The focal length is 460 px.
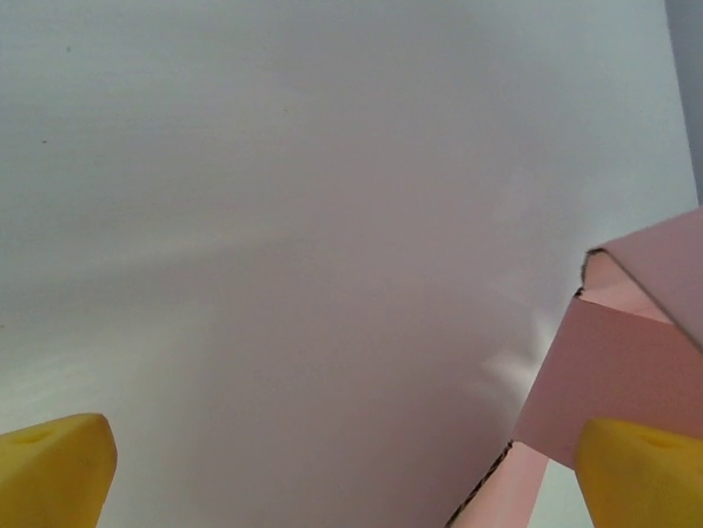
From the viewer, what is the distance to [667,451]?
2.97 inches

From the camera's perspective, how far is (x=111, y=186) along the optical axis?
0.137 meters

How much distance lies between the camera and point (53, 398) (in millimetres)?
122

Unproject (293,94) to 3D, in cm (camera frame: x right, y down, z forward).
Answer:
(-2.3, -6.8, 18.7)

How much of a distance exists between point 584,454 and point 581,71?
388 mm

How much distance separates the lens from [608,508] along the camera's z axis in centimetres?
8.4

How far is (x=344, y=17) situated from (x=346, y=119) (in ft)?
0.161

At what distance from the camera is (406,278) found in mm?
221

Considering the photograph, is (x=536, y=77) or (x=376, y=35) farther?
(x=536, y=77)

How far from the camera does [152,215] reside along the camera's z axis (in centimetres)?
14.4

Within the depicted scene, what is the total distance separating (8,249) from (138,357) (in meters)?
0.045

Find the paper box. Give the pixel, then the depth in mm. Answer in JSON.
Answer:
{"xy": [631, 362], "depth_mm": 104}

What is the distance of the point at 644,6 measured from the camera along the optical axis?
1.745 feet

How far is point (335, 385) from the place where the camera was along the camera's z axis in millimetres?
185

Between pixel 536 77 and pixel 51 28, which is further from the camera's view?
pixel 536 77

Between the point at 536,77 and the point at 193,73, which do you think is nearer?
the point at 193,73

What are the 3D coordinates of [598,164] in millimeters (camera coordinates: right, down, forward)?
(210, -85, 393)

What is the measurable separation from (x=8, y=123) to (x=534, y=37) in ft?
1.112
